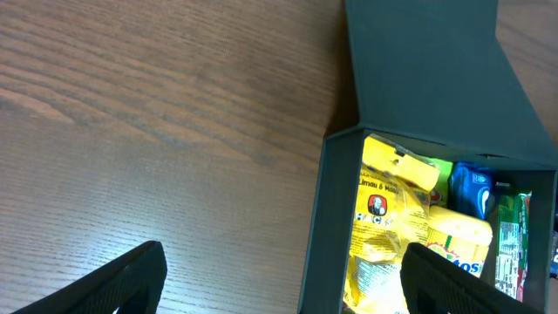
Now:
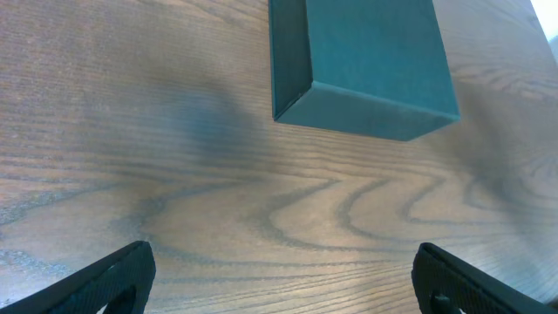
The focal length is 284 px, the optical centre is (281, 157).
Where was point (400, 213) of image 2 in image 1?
out of view
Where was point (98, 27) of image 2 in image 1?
[115, 175]
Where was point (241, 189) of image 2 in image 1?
out of view
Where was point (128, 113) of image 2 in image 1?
hidden
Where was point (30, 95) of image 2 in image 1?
[43, 250]
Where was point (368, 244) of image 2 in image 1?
out of view
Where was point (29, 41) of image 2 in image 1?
[51, 194]
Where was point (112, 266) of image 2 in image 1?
on the gripper
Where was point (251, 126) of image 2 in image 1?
[248, 293]
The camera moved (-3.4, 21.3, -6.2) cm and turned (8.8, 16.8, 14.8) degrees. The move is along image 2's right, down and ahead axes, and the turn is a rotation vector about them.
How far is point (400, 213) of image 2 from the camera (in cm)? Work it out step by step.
In image 1: out of view, so can't triangulate
Depth by eye ≈ 35.1 cm
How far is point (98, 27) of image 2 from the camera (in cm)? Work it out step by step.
In image 1: (115, 175)
Lens distortion: small
With the camera's turn undone = (115, 175) rotated by (-8.8, -16.8, -14.8) degrees = (-13, 299)
Parallax in y = 299 - 27 = 272 px
Pixels from centre = 299 - 157 = 142 px
Depth = (focal length · move down - pixels from centre · move ahead) / parallax = (284 · 21.3 - 142 · (-6.2)) / 272 = (6049.2 - (-880.4)) / 272 = 6929.6 / 272 = 25.5 cm
